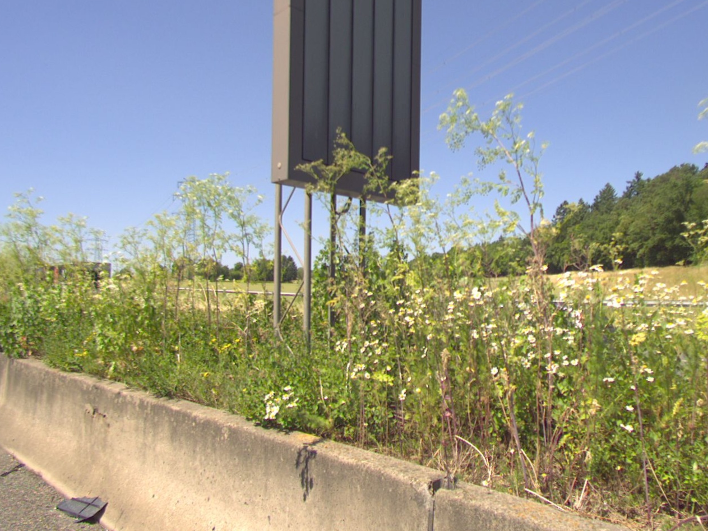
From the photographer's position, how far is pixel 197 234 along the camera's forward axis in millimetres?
5382

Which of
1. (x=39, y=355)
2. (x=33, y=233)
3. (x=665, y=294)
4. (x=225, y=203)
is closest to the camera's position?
(x=665, y=294)

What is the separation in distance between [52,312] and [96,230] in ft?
3.93

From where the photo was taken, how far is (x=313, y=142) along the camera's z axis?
11.6 feet

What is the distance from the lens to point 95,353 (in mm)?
4658

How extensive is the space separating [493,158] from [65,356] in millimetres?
3986

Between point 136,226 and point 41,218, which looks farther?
point 41,218

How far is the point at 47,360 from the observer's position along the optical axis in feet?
16.8

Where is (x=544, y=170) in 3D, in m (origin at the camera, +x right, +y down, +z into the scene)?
(0.95, -0.46, 2.71)

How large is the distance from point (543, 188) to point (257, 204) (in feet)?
8.89

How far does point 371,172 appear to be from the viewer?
364 centimetres

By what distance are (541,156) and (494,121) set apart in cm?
31

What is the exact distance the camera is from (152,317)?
4.39 meters

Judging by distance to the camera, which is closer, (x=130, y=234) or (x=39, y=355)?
(x=130, y=234)

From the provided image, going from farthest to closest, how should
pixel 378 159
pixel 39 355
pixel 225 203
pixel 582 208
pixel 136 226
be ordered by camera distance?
pixel 39 355 > pixel 225 203 > pixel 136 226 > pixel 378 159 > pixel 582 208

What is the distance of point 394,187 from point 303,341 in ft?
5.81

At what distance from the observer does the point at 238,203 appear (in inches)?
187

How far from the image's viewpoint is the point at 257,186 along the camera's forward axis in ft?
16.0

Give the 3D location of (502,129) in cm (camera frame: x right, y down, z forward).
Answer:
(77, -69, 286)

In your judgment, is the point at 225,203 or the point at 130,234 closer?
the point at 130,234

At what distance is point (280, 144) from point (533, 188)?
5.23 feet

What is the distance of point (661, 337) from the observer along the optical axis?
2.19 metres

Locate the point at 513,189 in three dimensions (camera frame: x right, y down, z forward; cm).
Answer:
(85, -39, 289)
